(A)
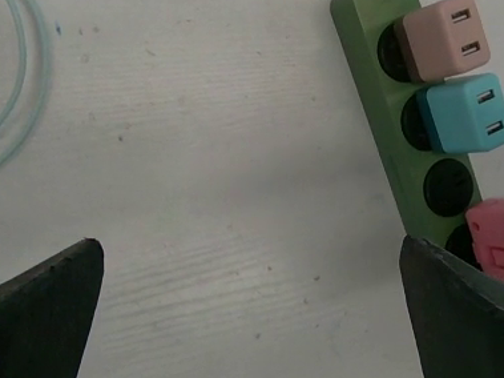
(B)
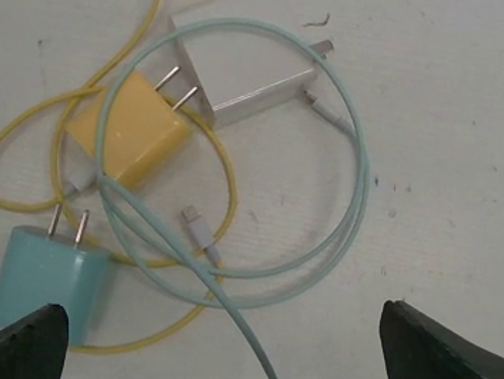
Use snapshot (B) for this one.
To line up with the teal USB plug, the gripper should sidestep left.
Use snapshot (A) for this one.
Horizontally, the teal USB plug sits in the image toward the right.
